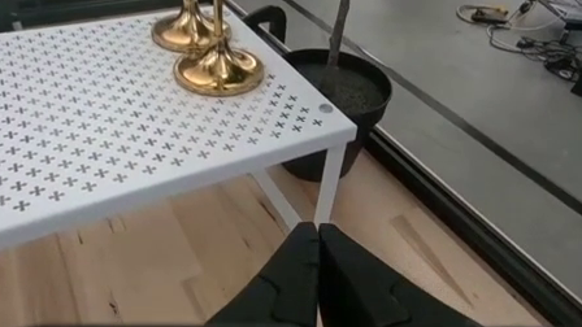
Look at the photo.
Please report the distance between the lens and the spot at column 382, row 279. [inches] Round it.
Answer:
The spot at column 382, row 279 has a depth from the camera of 3 in.
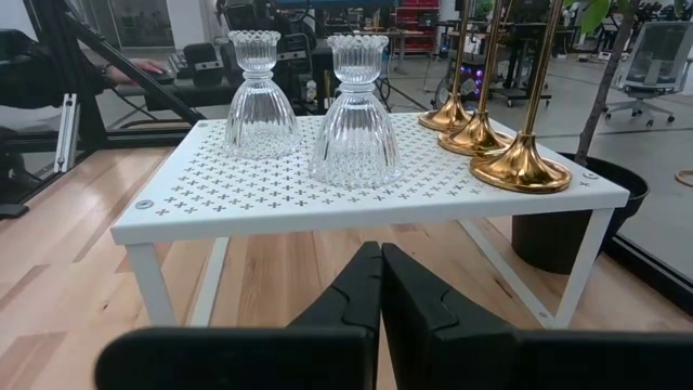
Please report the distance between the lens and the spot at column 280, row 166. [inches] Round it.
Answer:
The spot at column 280, row 166 has a depth from the camera of 10 in.
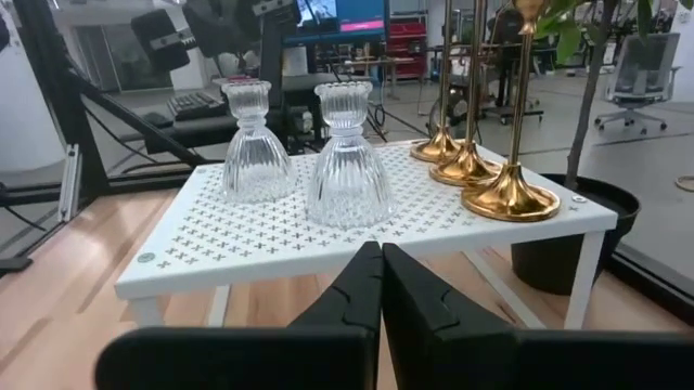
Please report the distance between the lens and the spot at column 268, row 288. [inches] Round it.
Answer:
The spot at column 268, row 288 has a depth from the camera of 16 in.
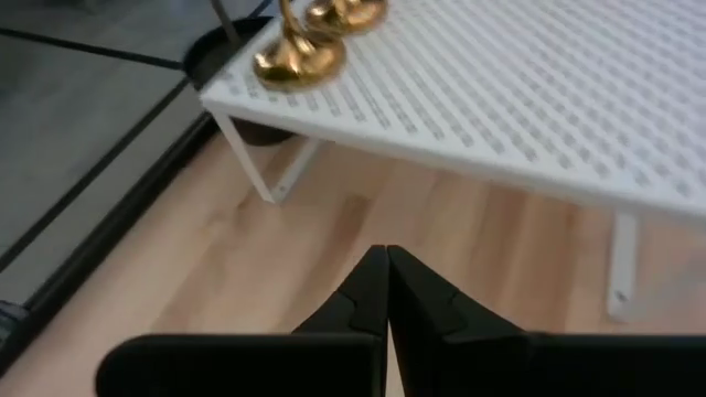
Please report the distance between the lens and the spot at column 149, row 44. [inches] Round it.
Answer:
The spot at column 149, row 44 has a depth from the camera of 96 in.
